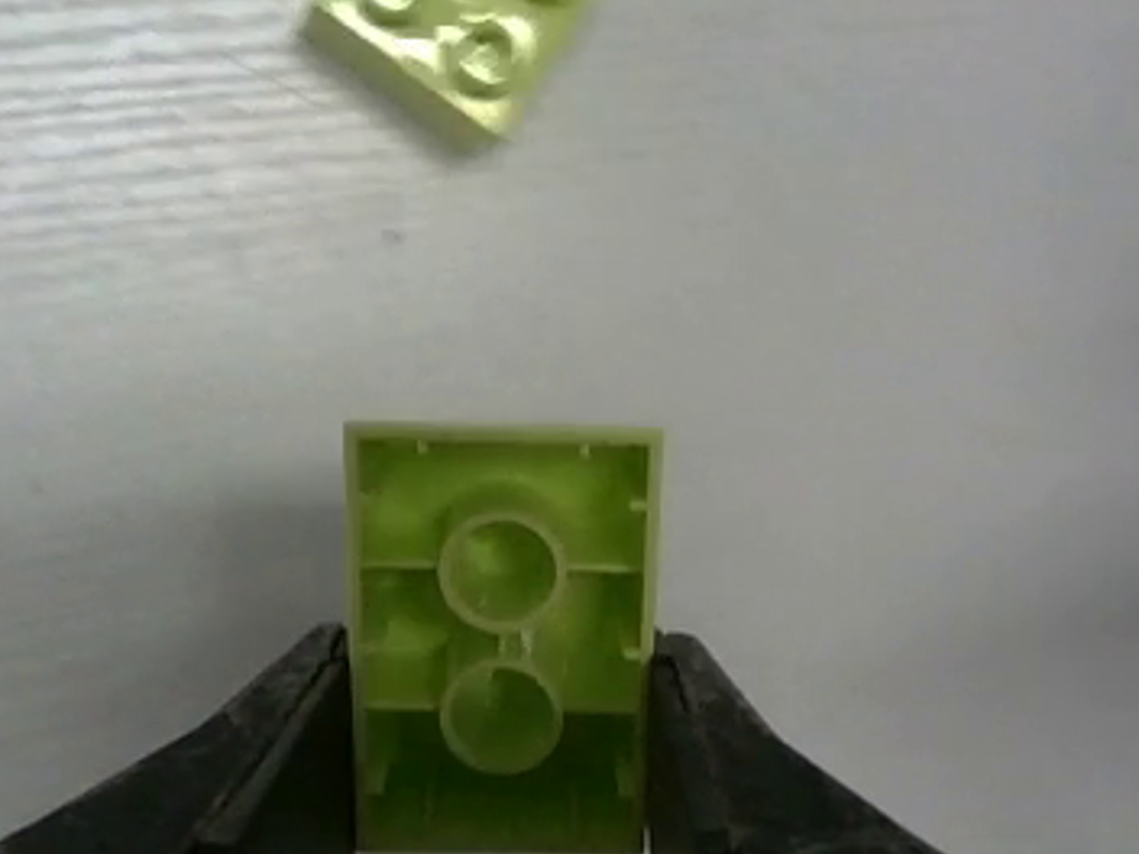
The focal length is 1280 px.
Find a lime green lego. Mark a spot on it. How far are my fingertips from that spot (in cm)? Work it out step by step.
Where the fingertips would meet: pixel (505, 660), depth: about 14.9 cm
Lime green lego: pixel (503, 667), depth: about 13.2 cm
Ahead = object depth - fingertip depth = 13.2 - 14.9 = -1.7 cm
Right of the fingertips: about 0.0 cm
Down from the fingertips: about -0.1 cm
Distance = sqrt(ahead^2 + right^2 + down^2) = sqrt((-1.7)^2 + 0.0^2 + (-0.1)^2) = 1.7 cm
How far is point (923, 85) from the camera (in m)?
0.217
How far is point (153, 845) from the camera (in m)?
0.083
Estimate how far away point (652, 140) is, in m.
0.205
